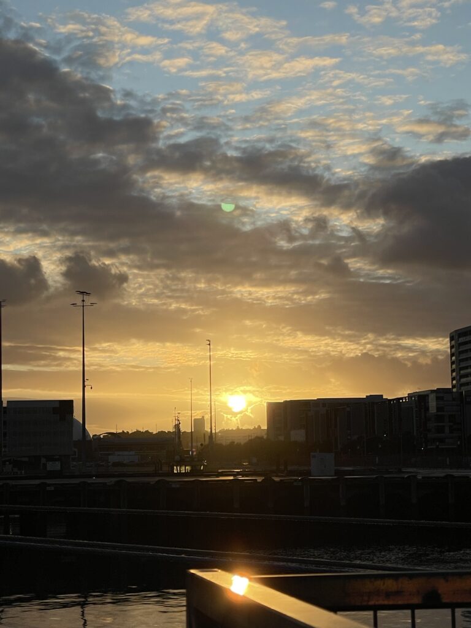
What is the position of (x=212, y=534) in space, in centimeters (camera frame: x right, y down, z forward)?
(-166, 1595, 6419)

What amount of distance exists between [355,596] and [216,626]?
104cm

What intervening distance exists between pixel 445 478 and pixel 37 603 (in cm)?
5944

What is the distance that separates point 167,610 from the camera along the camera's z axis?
15000 mm

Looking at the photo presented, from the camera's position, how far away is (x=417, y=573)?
5.79m

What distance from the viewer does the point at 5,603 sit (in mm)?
16750

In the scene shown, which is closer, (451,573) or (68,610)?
(451,573)

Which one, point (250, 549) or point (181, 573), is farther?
point (250, 549)

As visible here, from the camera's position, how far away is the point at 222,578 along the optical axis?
5.23m

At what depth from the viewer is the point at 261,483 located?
6850 cm

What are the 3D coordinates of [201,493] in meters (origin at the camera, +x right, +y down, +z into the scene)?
(-2.66, 14.05, 69.25)

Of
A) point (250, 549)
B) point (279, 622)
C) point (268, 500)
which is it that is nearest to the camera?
point (279, 622)

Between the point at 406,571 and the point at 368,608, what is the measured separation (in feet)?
1.23

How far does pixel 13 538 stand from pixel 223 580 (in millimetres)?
11361

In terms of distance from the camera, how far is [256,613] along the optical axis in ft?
14.5

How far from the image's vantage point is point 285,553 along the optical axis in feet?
178

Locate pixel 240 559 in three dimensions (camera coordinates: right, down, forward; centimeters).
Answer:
(7, 329, 1188)

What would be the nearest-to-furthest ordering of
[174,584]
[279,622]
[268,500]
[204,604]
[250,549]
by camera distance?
[279,622], [204,604], [174,584], [250,549], [268,500]

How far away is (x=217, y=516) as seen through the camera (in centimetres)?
1636

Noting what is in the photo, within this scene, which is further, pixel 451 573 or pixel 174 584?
pixel 174 584

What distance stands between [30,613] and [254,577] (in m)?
11.8

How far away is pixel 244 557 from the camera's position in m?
13.1

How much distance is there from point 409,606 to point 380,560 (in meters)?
46.4
